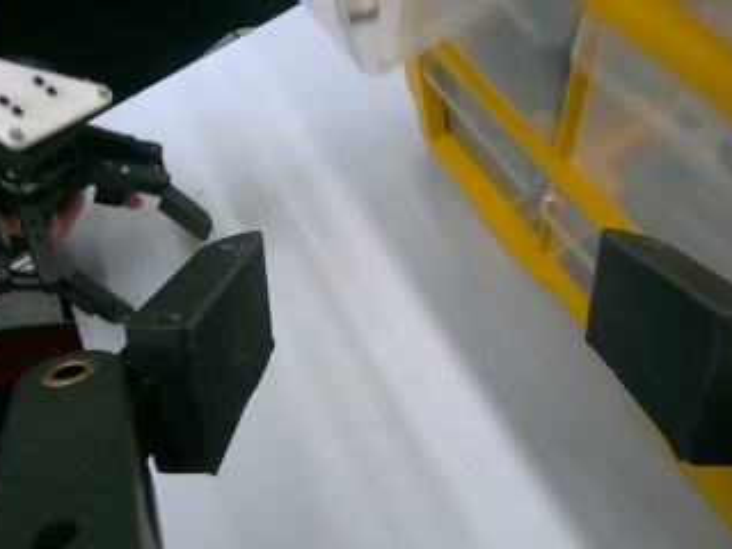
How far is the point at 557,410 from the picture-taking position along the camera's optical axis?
0.297 metres

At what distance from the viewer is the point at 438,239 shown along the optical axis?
36.6 centimetres

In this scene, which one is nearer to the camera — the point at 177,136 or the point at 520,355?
the point at 520,355

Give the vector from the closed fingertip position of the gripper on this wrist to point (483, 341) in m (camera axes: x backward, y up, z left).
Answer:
(-0.214, -0.038, -0.063)

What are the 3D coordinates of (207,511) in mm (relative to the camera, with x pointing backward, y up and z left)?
(-322, -151, 101)

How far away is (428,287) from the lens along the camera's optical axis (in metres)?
0.351

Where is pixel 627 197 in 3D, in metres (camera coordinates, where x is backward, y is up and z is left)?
(-0.203, 0.032, -0.111)

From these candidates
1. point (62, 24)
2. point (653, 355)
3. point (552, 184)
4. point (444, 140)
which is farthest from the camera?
point (62, 24)

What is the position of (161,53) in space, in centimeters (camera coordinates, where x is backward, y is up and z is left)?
(-125.7, 54.8, 50.5)

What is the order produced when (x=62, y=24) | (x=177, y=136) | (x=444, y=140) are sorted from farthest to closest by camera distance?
(x=62, y=24) > (x=177, y=136) > (x=444, y=140)

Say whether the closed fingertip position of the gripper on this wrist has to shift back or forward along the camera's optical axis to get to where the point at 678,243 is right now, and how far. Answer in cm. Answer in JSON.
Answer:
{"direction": "forward", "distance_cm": 7.5}

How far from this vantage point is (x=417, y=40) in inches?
6.26

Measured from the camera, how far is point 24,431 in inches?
2.42

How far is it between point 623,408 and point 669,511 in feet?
0.190

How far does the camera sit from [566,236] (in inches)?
9.69

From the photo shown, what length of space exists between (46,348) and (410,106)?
1.247ft

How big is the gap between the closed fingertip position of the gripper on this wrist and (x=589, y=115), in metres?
0.137

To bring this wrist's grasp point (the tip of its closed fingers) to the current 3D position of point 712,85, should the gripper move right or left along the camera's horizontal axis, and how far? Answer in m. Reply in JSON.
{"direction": "right", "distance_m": 0.078}

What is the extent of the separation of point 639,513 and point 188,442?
282 mm

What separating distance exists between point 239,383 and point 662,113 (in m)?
0.146

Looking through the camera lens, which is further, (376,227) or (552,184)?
(376,227)

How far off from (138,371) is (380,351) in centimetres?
27.3

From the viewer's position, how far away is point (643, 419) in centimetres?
28.3

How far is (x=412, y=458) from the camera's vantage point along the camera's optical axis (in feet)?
1.004

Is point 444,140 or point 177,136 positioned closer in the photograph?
point 444,140

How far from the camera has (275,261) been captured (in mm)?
390
